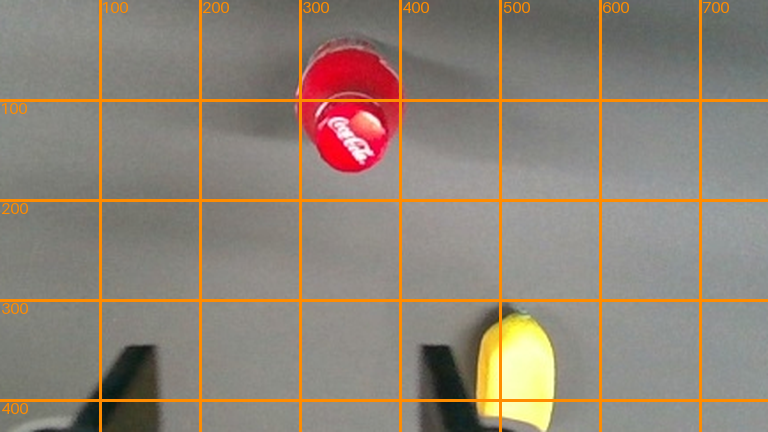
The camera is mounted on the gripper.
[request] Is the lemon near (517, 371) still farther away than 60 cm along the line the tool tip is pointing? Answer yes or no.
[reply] no
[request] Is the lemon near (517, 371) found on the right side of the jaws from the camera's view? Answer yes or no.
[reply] yes
